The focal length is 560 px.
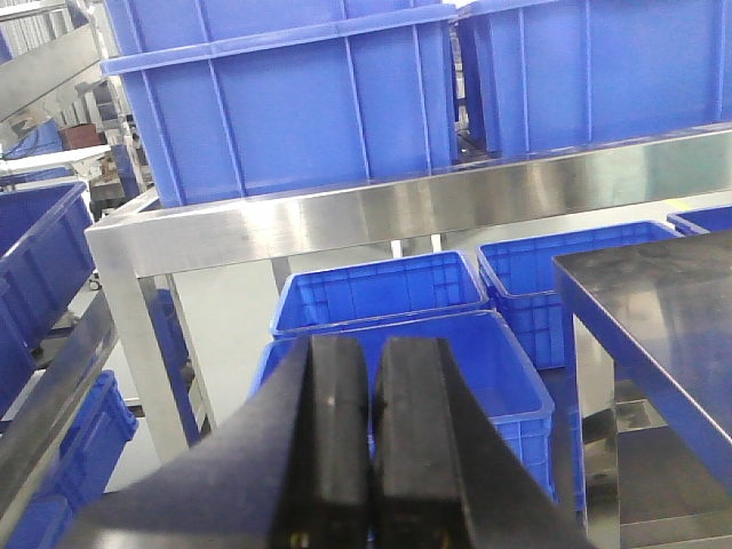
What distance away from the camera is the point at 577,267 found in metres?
0.542

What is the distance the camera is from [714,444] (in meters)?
0.318

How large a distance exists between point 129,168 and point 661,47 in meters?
1.014

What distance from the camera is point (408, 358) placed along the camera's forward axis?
0.105 meters

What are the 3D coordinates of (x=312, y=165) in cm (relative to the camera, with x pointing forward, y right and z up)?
(59.1, -4.3, 8.8)

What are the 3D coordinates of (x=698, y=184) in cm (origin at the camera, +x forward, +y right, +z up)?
(55.2, 33.4, 6.3)

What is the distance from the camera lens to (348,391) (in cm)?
10.1

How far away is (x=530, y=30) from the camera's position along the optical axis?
56.0 cm

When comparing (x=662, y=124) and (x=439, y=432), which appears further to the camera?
(x=662, y=124)

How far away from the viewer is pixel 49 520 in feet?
3.080

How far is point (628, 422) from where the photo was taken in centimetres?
56.8

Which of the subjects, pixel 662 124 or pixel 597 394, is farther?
pixel 662 124

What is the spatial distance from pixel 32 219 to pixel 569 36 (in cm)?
110.6

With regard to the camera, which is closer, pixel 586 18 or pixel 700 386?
pixel 700 386

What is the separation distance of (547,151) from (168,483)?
580 millimetres

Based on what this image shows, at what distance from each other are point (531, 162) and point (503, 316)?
601 mm

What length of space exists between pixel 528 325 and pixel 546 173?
0.588 metres

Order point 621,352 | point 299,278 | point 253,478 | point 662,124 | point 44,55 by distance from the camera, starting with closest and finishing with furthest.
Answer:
point 253,478 → point 621,352 → point 662,124 → point 44,55 → point 299,278

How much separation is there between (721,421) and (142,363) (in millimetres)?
514

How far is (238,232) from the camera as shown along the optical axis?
0.563m

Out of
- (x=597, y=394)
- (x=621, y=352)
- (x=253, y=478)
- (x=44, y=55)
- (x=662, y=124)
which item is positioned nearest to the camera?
(x=253, y=478)

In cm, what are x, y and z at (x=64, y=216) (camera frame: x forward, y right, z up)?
(110.7, -56.3, 6.3)

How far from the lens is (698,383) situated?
0.355 m
